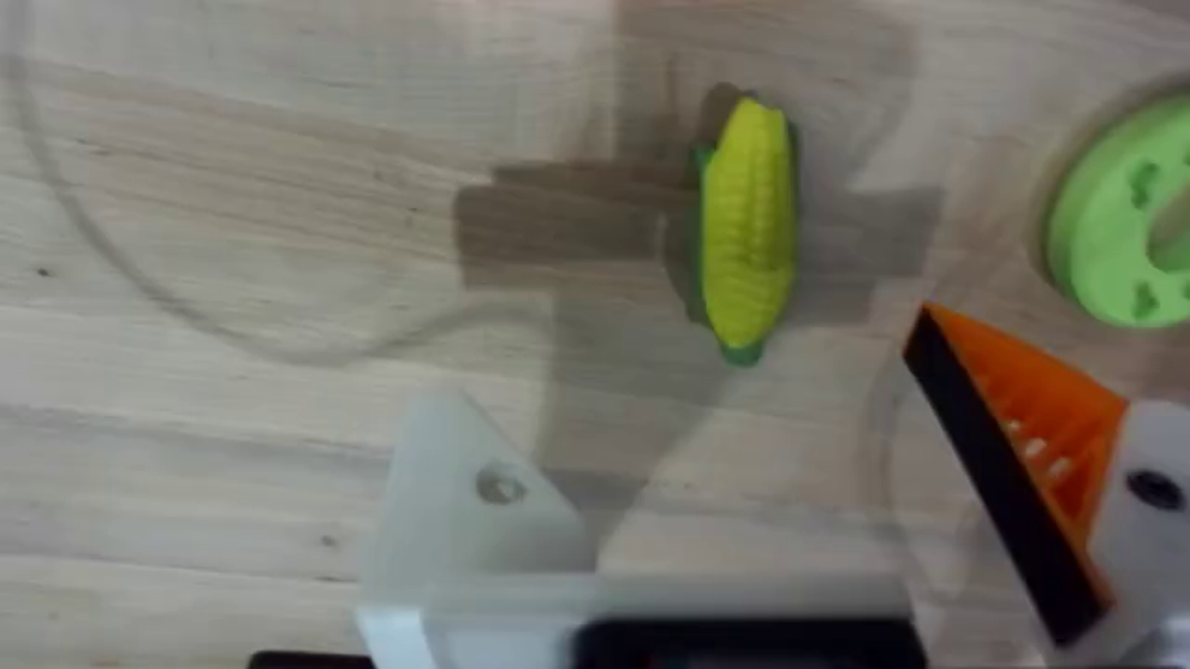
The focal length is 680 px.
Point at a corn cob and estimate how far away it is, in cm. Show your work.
Location: (748, 223)
Opposite edges: (700, 230), (797, 234)
Apparent size = sqrt((797 - 700)^2 + (234 - 230)^2) = 97 px
Actual size ≈ 3.1 cm
Distance = focal length * actual size / apparent size = 680 * 3.1 / 97 = 21.7 cm
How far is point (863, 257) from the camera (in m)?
0.26
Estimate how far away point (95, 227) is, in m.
0.23
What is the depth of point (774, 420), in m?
0.28
